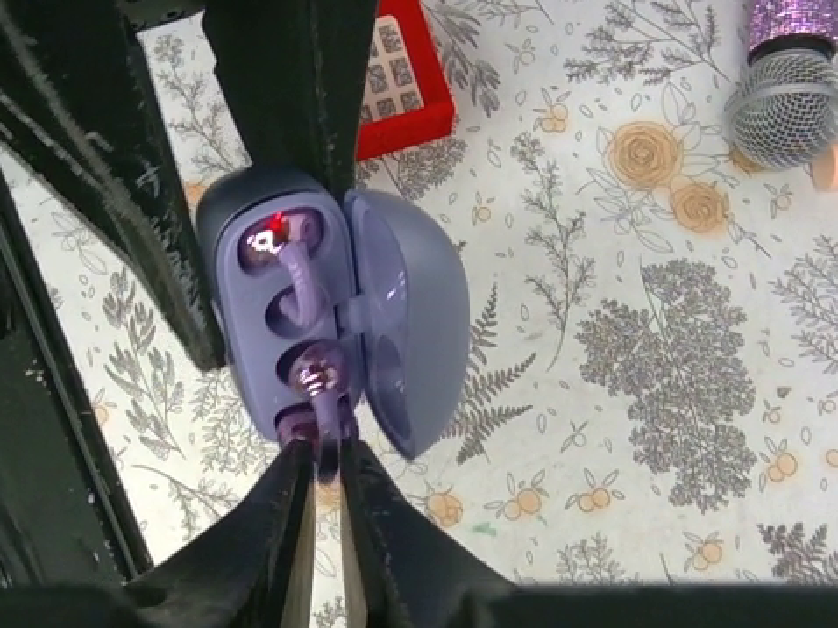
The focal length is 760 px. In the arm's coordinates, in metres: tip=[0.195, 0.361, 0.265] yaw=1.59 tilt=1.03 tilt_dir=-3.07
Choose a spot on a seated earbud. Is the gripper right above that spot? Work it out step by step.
Seated earbud: pixel (277, 237)
Spot straight below the gripper: (329, 457)
Error right in the picture: about -0.006 m
Error up in the picture: about 0.039 m
Picture right, in the arm's axes = (cos(yaw), sin(yaw)) = (cos(1.59), sin(1.59)) = (-0.019, 1.000)
Picture up, in the arm's axes = (-sin(yaw), cos(yaw)) = (-1.000, -0.019)
Move = error right * picture right + error up * picture up = -0.006 * (-0.019, 1.000) + 0.039 * (-1.000, -0.019) = (-0.039, -0.007) m
Goal = tip + move = (0.195, 0.361) + (-0.039, -0.007) = (0.156, 0.354) m
Length of the move = sqrt((-0.039)^2 + (-0.007)^2) = 0.040 m
Lined up (within 0.02 m)? 0.040 >= 0.02, so no
